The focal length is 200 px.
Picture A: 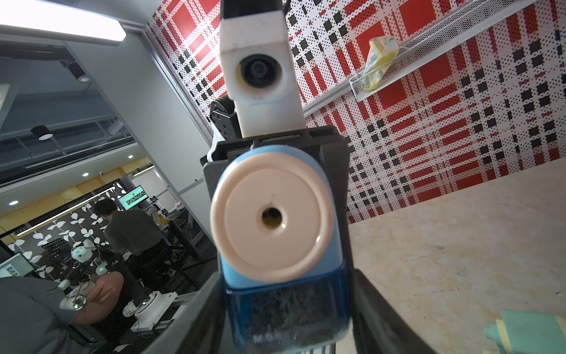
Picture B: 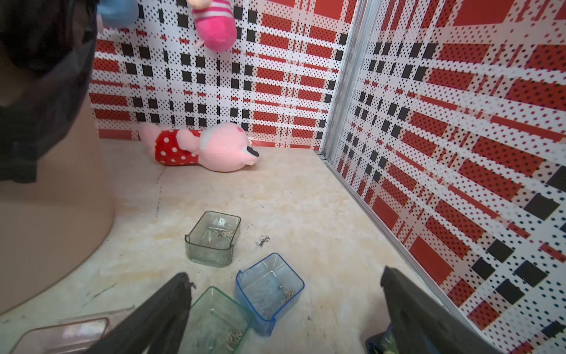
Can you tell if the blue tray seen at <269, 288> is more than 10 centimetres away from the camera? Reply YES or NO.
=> YES.
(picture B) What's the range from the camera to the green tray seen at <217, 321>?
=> It's about 19.2 centimetres away.
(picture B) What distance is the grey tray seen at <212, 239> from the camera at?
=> Approximately 27.0 centimetres.
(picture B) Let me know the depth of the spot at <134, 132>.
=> It's about 49.6 centimetres away.
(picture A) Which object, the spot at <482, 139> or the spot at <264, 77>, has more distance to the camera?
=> The spot at <482, 139> lies farther out.
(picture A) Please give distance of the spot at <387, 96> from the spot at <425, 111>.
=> Approximately 12.0 centimetres.
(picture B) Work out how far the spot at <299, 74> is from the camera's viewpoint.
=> Looks like 52.4 centimetres.
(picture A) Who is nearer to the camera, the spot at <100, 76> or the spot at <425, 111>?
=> Closer: the spot at <425, 111>
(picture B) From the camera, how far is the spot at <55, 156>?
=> Roughly 16.2 centimetres from the viewpoint.
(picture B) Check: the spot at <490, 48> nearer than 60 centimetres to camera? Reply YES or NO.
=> YES.
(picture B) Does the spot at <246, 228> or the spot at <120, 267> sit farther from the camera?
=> It's the spot at <246, 228>.
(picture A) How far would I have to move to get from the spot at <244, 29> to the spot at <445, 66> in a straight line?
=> I'd say 67.9 centimetres.
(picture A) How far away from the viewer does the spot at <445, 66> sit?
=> Close to 54.3 centimetres.
